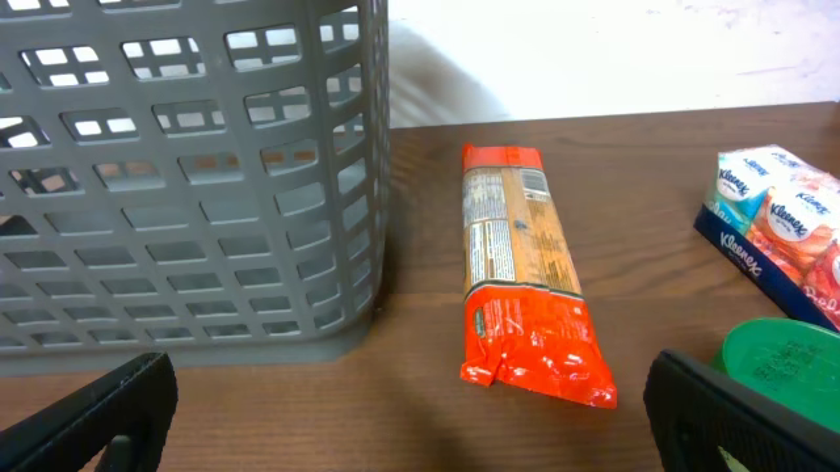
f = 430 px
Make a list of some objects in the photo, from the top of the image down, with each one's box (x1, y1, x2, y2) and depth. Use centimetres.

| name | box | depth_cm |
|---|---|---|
| gray plastic basket | [0, 0, 390, 375] | 18.9 |
| orange snack package | [461, 144, 617, 408] | 26.5 |
| Kleenex tissue pack | [694, 146, 840, 332] | 29.9 |
| orange snack package | [746, 186, 837, 286] | 28.6 |
| orange snack package | [802, 241, 840, 330] | 27.0 |
| green plastic cup | [713, 319, 840, 433] | 17.9 |

